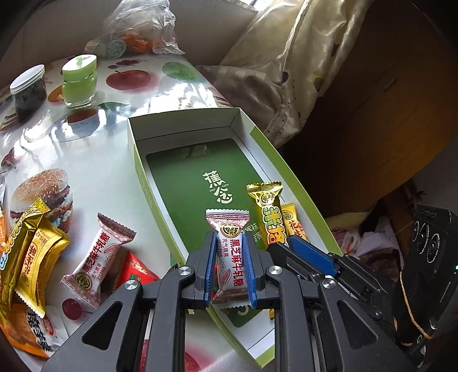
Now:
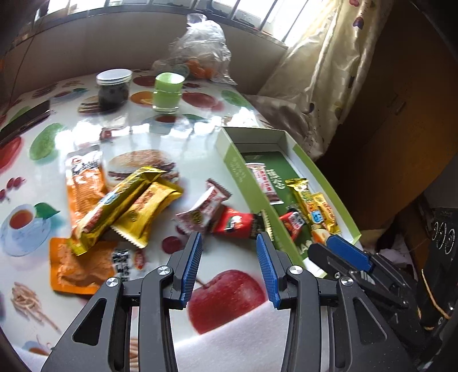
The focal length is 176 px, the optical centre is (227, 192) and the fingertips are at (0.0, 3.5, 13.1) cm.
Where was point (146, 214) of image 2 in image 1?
[33, 279]
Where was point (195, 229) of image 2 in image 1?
[87, 296]
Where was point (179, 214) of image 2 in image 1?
[65, 276]
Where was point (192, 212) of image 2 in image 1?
[75, 276]
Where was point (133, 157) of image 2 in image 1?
[31, 185]
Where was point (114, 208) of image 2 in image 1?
[8, 272]
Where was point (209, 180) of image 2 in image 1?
[99, 215]
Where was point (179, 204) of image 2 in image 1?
[71, 254]
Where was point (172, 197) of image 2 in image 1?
[56, 250]
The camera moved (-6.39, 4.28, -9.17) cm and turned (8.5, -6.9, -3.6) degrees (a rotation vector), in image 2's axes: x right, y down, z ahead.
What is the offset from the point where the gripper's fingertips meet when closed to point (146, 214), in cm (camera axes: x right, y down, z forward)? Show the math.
Match in image 1: (33, 279)
Lens distortion: too large to triangulate
Estimated depth ≈ 15.1 cm
Right of the camera ≈ -7.5 cm
Down from the camera ≈ 2.1 cm
Offset = (right, down, depth) − fingertips = (-7.5, 2.1, 15.1) − (0.0, 3.5, 13.1) = (-7.5, -1.4, 2.0) cm
Between the fingers? no
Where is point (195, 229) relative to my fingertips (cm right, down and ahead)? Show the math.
Match in image 1: (87, 296)
Lens distortion: too large to triangulate
Estimated depth ≈ 17.0 cm
Right of the camera ≈ -3.2 cm
Down from the camera ≈ 3.8 cm
Offset = (right, down, depth) − fingertips = (-3.2, 3.8, 17.0) − (0.0, 3.5, 13.1) = (-3.2, 0.3, 3.9) cm
Between the fingers? no
